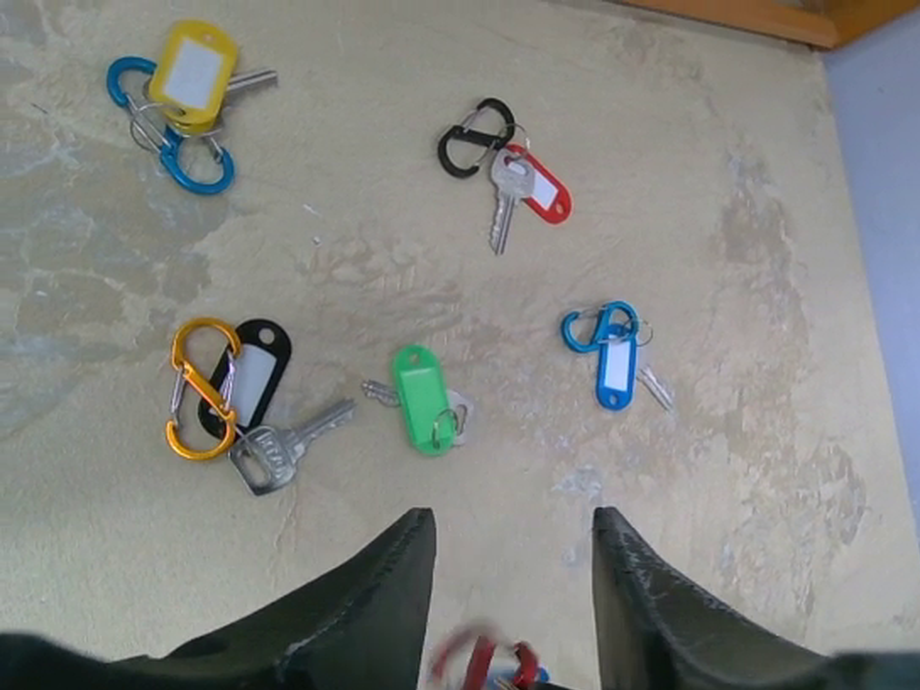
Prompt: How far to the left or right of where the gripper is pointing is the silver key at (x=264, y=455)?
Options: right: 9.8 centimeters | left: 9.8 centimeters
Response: left: 9.8 centimeters

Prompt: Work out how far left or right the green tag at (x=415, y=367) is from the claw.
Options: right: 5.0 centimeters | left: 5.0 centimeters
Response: left: 5.0 centimeters

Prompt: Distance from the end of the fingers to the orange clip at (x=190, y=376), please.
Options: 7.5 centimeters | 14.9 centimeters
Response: 14.9 centimeters

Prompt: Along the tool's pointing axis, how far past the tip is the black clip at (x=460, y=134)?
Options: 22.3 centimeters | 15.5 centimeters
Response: 22.3 centimeters

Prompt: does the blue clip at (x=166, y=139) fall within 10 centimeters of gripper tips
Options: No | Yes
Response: No

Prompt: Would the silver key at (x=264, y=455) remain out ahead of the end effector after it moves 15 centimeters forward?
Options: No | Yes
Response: No

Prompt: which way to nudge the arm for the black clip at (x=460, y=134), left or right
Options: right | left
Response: left

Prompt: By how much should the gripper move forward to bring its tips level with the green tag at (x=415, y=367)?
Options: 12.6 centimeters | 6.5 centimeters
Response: 12.6 centimeters

